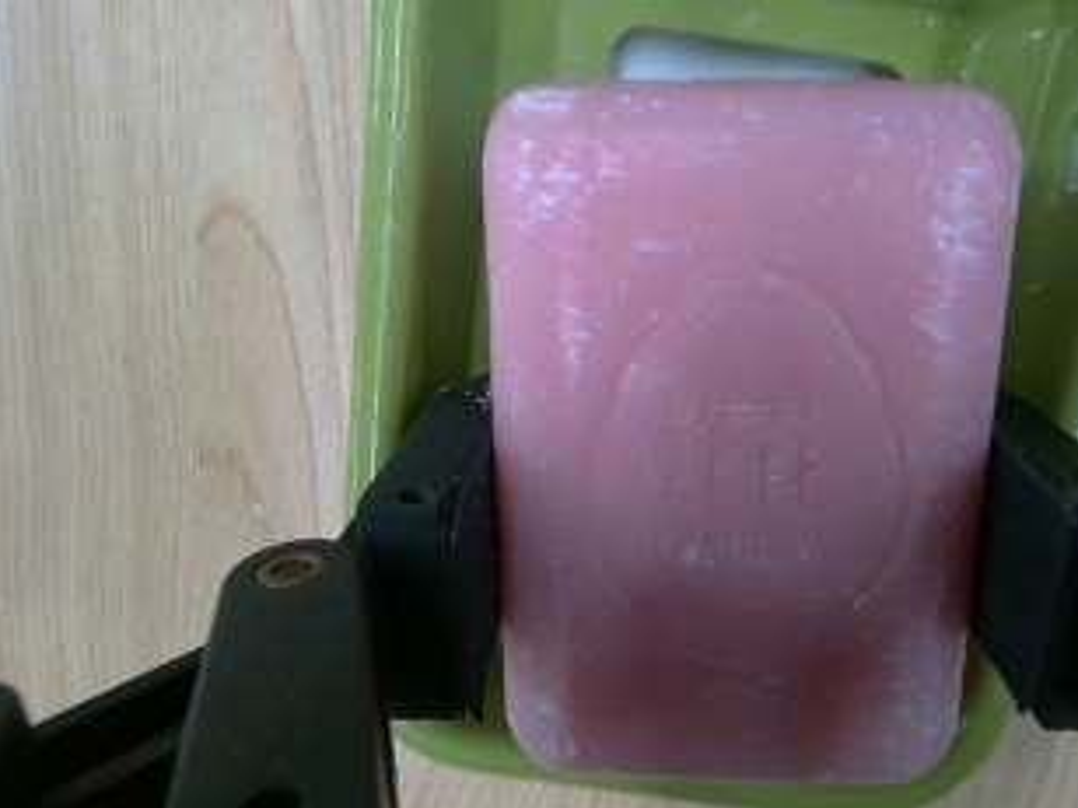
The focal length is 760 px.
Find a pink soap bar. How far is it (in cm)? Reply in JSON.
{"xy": [750, 421], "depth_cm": 6.7}
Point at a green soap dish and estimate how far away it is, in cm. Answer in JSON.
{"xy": [411, 211], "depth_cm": 9.0}
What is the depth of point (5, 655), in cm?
14.7
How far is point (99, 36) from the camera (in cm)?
11.8
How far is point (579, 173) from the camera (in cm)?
6.4
